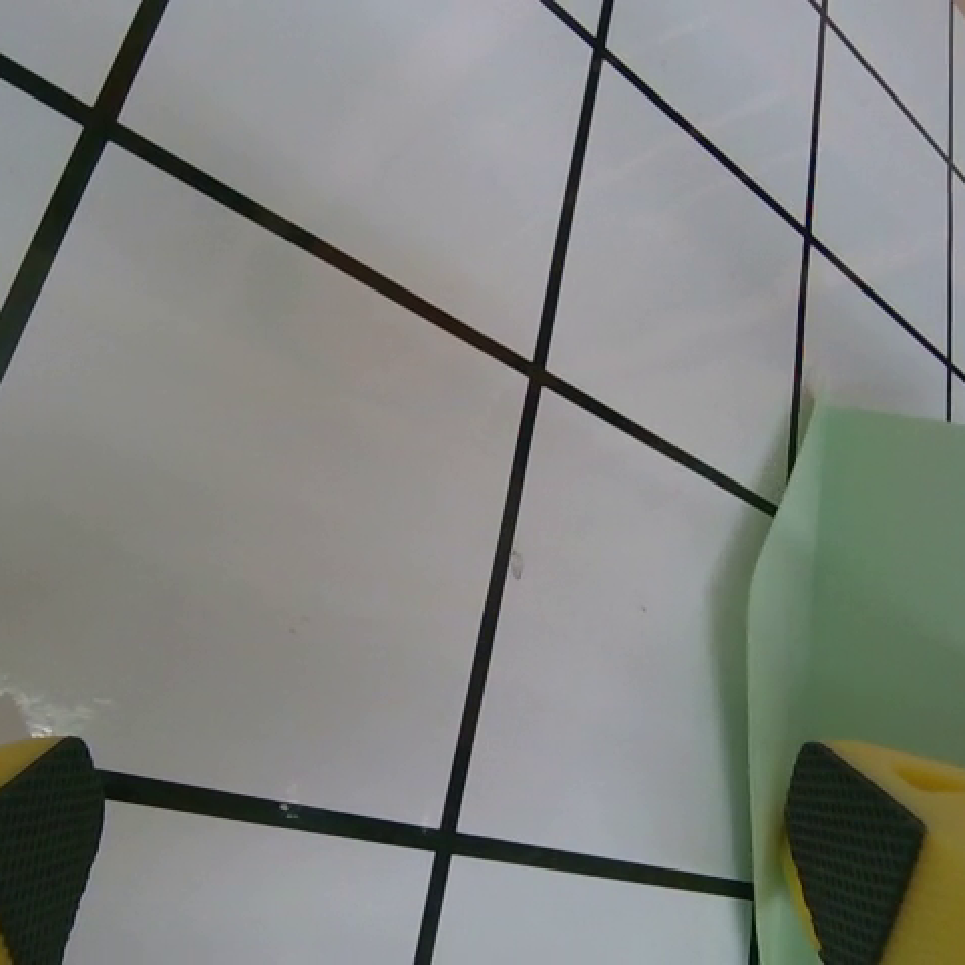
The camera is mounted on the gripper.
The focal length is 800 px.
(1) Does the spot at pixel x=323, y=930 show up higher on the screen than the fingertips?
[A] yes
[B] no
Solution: B
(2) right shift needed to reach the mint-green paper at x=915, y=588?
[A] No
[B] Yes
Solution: B
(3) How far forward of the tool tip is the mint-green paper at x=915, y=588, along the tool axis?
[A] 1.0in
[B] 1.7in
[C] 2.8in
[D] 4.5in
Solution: D
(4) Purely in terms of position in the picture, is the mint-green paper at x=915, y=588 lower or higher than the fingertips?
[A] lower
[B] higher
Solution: B
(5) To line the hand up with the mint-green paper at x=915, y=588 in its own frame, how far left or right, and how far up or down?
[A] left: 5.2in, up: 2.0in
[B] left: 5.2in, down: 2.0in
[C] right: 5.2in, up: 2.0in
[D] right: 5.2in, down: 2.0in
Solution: D
